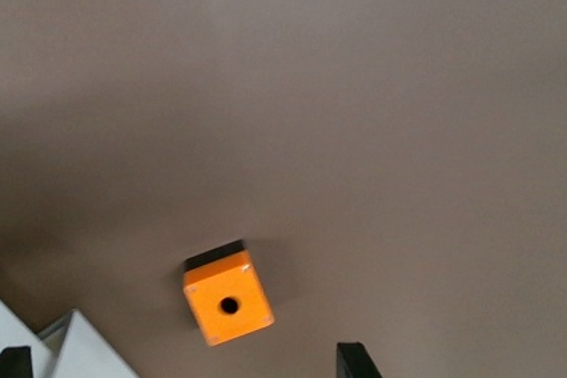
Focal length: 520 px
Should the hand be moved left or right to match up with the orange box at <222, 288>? right
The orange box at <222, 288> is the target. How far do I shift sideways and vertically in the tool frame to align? right 0.019 meters and down 0.112 meters
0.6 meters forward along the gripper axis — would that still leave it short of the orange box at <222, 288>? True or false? false
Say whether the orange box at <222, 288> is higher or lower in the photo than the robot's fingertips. higher
